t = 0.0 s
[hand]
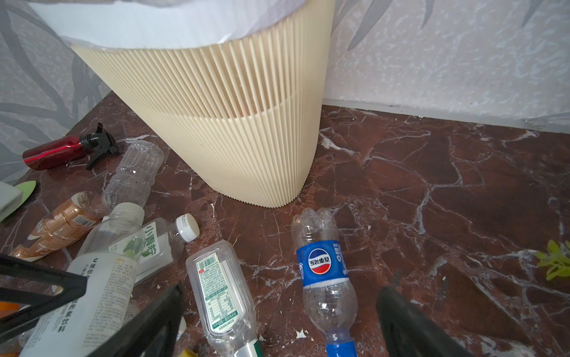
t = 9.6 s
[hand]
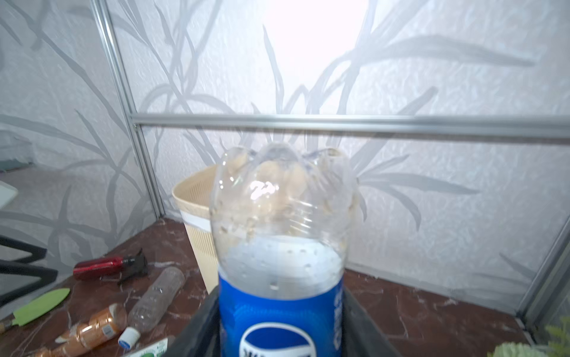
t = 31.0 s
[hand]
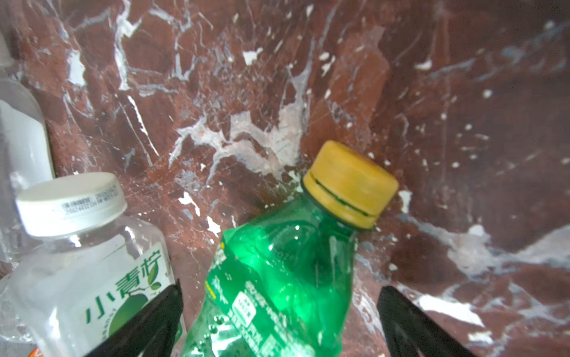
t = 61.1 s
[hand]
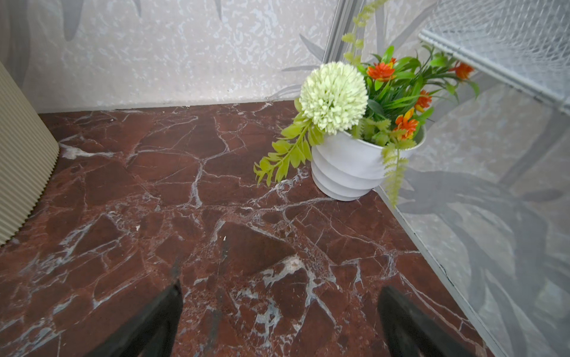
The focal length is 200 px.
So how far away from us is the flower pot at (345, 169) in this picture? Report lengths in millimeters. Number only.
241
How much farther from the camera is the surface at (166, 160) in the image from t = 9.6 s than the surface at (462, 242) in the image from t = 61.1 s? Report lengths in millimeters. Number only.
513
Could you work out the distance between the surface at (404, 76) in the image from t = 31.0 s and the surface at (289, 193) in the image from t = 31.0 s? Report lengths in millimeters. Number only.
66
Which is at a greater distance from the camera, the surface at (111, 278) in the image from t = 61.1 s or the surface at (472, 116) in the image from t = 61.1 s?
surface at (472, 116) in the image from t = 61.1 s
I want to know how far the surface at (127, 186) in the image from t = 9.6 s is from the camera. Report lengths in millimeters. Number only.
789
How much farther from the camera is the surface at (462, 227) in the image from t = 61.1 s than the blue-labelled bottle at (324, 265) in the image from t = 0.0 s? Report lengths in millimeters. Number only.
46
